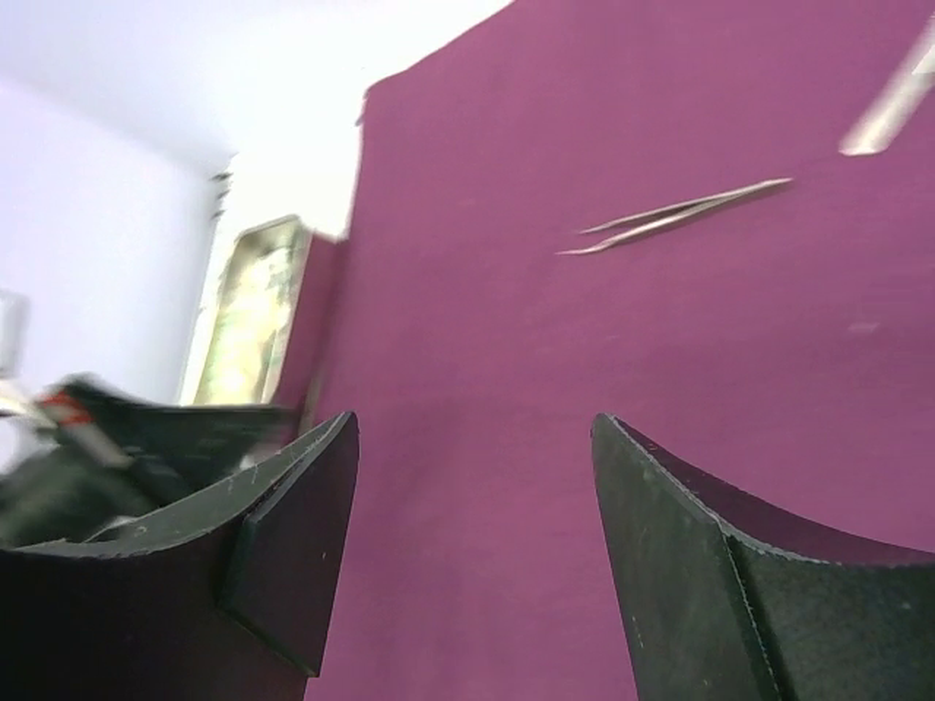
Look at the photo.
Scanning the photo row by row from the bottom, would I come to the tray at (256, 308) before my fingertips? No
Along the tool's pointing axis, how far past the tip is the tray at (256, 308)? 29.2 centimeters
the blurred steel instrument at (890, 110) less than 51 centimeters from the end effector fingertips Yes
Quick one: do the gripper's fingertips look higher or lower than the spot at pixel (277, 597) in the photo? Higher
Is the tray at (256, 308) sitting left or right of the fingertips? Left
